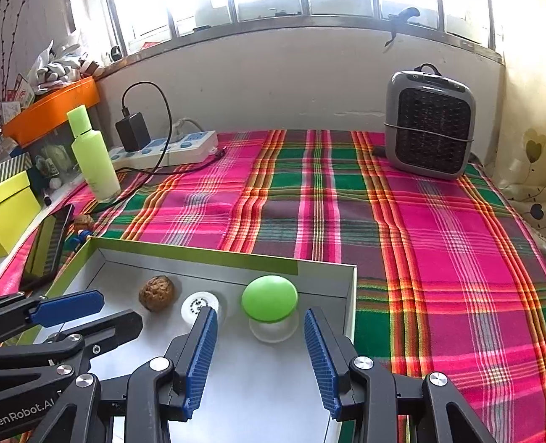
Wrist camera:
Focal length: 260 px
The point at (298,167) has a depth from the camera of 33.4 centimetres.
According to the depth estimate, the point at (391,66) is 40.2 centimetres from the camera.
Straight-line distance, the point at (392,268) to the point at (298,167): 19.0 centimetres.
